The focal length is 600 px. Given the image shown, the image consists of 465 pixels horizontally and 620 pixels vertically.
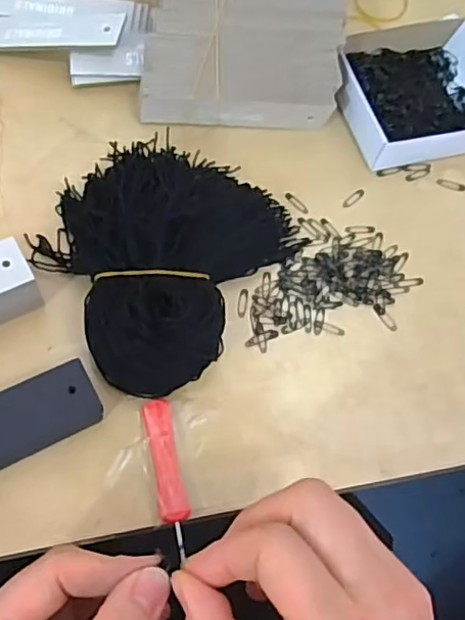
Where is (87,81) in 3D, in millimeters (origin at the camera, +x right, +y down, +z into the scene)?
(-104, -162, 423)

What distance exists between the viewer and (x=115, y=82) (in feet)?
1.40

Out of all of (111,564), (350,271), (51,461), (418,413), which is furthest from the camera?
(350,271)

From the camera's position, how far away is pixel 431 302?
0.39m

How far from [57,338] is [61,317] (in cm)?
1.5

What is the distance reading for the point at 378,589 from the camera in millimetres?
202

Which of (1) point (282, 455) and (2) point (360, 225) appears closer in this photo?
(1) point (282, 455)

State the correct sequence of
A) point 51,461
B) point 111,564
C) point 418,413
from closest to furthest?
1. point 111,564
2. point 51,461
3. point 418,413

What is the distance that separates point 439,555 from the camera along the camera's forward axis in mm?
1063

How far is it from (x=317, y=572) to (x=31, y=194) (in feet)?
0.96

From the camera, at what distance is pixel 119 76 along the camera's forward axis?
1.399ft

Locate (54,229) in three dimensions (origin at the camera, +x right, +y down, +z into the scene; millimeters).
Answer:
(-114, -51, 371)

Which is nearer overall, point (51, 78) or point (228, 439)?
point (228, 439)

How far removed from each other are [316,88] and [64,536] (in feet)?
1.05

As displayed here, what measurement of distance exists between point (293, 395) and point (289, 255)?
0.09 metres

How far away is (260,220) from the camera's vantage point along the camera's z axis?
1.245 ft

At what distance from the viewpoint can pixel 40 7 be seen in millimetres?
443

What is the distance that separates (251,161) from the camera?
41.6 cm

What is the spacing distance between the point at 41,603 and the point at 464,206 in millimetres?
360

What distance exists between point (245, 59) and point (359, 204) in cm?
12.1

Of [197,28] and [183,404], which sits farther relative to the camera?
[197,28]

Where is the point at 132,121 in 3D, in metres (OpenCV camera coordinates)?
(-0.071, -0.131, 0.418)

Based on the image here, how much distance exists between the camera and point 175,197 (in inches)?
13.42
